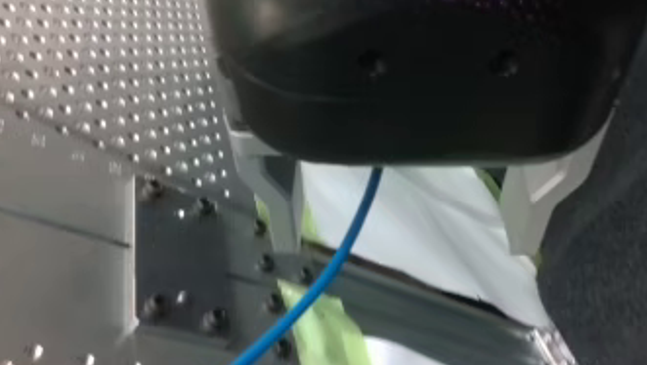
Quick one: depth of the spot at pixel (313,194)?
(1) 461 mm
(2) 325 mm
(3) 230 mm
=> 1
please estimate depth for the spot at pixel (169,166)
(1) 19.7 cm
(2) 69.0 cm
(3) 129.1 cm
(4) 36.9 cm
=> 4
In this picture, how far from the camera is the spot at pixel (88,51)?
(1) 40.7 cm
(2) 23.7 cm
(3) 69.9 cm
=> 1
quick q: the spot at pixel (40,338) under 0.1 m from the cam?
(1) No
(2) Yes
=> 1
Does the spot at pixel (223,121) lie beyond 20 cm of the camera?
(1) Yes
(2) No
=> 1
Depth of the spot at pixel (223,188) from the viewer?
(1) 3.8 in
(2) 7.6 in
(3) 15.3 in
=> 3
